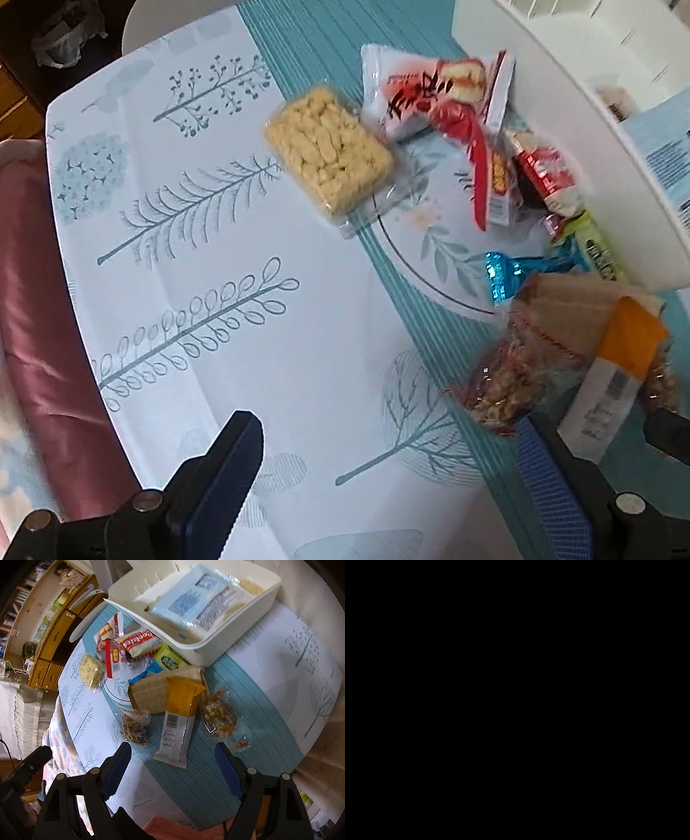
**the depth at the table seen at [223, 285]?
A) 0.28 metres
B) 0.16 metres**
A

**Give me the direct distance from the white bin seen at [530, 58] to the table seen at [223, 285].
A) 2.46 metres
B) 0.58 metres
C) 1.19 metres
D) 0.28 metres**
D

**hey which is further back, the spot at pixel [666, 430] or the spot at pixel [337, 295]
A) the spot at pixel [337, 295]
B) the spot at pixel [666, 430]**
A

